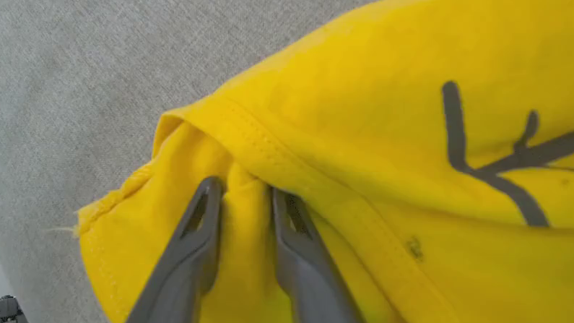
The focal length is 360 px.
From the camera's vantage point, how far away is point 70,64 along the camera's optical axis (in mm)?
161

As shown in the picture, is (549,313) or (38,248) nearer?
(549,313)

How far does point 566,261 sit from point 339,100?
0.064 metres

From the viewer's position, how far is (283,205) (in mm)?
87

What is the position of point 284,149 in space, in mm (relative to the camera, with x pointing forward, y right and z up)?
(86, -1, 3)

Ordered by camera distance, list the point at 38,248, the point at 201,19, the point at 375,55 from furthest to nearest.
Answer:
the point at 38,248, the point at 201,19, the point at 375,55

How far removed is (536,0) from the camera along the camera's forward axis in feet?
0.282

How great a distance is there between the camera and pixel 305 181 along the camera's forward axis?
0.287 feet

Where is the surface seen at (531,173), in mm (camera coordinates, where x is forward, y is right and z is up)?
(88, 56, -3)

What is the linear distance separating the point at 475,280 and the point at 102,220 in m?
0.096

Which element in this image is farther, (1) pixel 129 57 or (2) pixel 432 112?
(1) pixel 129 57

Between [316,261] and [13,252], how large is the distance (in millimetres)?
182

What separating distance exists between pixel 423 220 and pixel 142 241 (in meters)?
0.071

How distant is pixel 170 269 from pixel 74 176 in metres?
0.118

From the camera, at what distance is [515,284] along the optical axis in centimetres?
8.9

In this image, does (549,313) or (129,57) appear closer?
(549,313)

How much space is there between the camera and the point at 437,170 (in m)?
0.088

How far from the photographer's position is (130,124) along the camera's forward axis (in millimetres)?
146

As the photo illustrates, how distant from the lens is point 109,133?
0.150 m

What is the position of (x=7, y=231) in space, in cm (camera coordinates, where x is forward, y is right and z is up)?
(17.4, -14.8, -3.8)

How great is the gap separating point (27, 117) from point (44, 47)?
38mm

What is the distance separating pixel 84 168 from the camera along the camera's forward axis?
0.153 meters

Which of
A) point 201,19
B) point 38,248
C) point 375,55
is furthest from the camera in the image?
point 38,248
